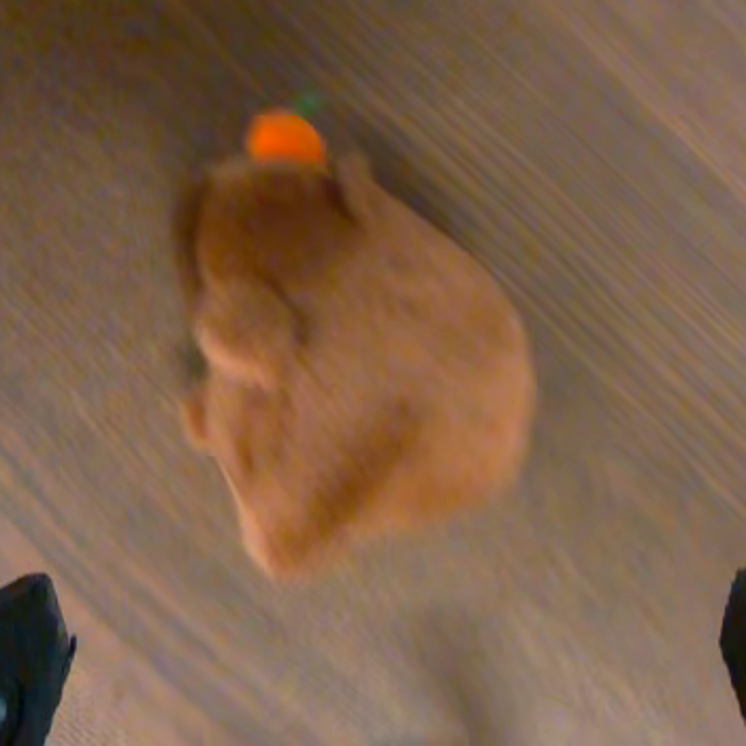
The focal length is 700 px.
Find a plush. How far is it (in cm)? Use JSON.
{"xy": [361, 401], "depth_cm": 15.9}
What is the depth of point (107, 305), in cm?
22.8
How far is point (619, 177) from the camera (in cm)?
26.8
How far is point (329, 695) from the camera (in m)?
0.221
